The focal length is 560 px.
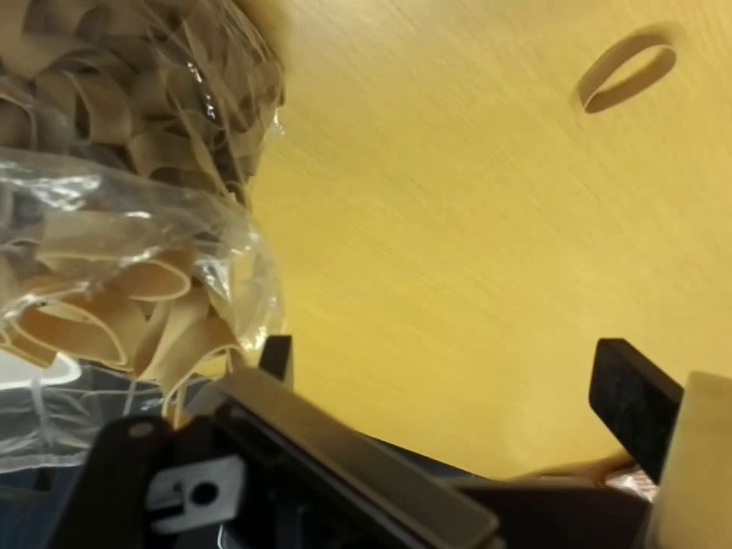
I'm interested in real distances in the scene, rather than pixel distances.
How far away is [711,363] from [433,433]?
37.7cm

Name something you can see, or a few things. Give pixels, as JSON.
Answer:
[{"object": "clear bag", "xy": [69, 175]}]

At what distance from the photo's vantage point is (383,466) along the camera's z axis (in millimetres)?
89

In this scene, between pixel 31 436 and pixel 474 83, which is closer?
pixel 31 436

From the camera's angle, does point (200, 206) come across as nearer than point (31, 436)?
Yes

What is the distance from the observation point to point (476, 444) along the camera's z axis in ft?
2.905

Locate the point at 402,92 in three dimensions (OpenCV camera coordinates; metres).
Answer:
(0.022, -0.110, 0.340)

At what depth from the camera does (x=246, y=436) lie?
0.104m

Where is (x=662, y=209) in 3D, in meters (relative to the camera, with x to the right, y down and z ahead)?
(0.218, -0.048, 0.425)

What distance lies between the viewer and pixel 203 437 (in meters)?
0.110

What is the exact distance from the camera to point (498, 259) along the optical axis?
1.572 ft

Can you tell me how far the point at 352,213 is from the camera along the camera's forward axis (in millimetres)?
433

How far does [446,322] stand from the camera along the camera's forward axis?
1.862ft

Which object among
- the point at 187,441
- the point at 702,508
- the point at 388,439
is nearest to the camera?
the point at 702,508

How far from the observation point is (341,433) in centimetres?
9.8

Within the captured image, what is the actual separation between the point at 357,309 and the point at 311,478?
0.465 meters

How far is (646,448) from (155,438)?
4.44 inches

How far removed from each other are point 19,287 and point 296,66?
8.58 inches
